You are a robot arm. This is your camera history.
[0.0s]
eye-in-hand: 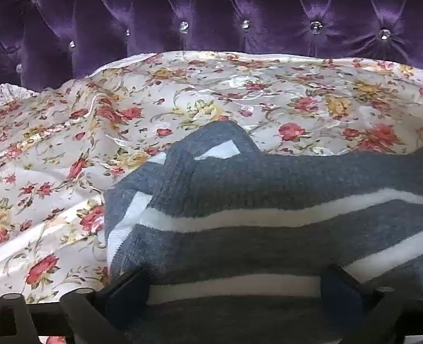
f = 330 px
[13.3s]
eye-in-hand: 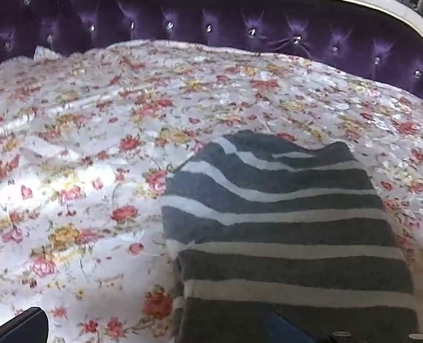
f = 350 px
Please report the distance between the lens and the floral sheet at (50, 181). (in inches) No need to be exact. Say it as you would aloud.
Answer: thirteen inches
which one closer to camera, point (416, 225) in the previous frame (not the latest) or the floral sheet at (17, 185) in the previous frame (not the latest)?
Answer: point (416, 225) in the previous frame (not the latest)
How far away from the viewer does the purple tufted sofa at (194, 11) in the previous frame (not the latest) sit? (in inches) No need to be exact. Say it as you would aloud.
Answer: seventeen inches
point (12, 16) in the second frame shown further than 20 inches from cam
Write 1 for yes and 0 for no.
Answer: 1
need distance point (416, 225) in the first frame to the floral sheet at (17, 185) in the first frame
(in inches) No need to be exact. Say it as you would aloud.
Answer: eleven inches
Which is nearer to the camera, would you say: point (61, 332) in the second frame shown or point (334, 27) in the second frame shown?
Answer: point (61, 332) in the second frame shown
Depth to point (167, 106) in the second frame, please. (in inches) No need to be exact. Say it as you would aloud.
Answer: seventeen inches
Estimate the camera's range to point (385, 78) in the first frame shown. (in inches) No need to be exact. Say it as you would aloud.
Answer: thirteen inches
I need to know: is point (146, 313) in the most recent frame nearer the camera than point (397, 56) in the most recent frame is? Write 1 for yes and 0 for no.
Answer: 1
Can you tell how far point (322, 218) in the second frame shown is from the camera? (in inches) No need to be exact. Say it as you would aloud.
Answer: ten inches
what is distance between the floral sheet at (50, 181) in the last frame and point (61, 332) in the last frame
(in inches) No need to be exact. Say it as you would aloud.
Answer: seven inches
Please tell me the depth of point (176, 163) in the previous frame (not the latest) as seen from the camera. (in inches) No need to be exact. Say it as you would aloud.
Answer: eight inches
